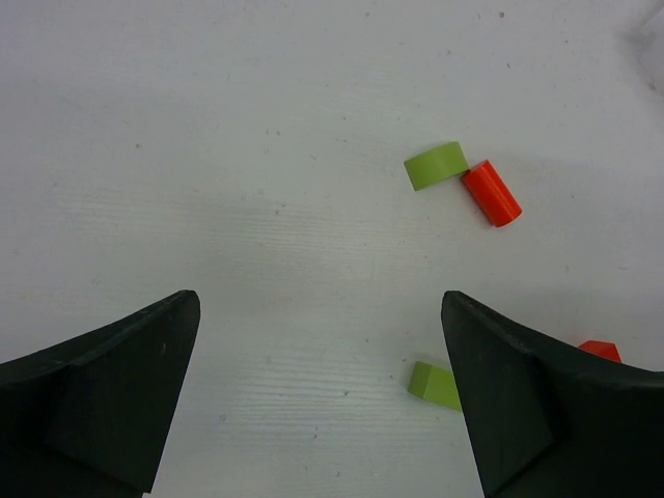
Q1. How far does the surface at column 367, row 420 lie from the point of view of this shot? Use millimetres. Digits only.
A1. 291

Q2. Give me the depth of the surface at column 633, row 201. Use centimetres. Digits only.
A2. 37.5

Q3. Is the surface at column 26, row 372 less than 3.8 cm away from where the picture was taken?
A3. no

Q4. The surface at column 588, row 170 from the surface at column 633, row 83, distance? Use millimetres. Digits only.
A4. 110

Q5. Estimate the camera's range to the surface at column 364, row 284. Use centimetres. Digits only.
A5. 29.9

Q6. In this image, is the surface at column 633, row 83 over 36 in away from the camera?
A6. no

